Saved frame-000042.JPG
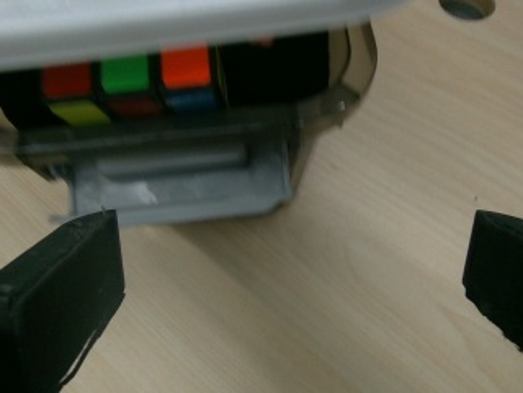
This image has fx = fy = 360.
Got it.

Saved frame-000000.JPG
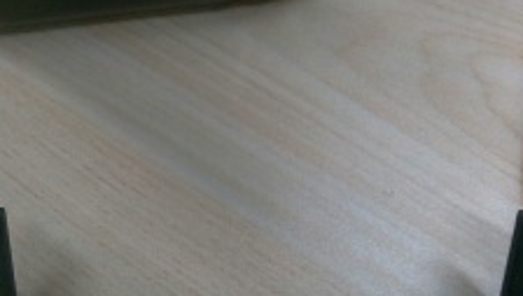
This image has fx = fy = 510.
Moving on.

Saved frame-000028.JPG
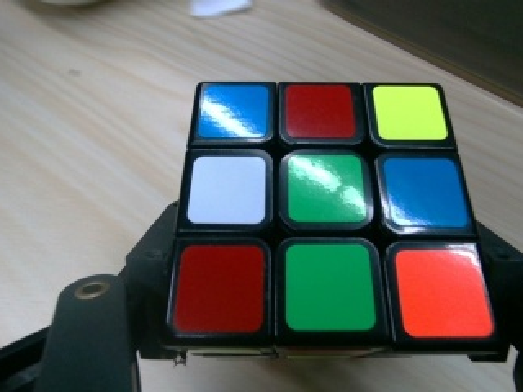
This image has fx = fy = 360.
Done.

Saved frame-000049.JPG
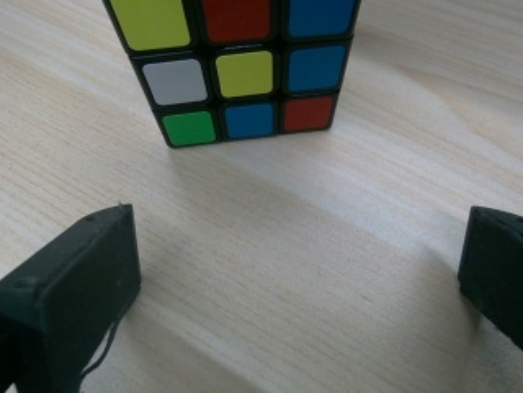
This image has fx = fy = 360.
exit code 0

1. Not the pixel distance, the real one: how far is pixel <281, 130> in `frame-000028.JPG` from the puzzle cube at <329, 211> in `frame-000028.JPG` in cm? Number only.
2.2
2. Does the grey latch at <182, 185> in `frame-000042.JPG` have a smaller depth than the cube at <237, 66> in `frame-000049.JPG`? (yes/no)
no
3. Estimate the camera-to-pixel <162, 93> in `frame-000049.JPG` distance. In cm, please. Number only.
9.7
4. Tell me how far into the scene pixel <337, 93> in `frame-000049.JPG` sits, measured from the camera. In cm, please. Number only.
11.0
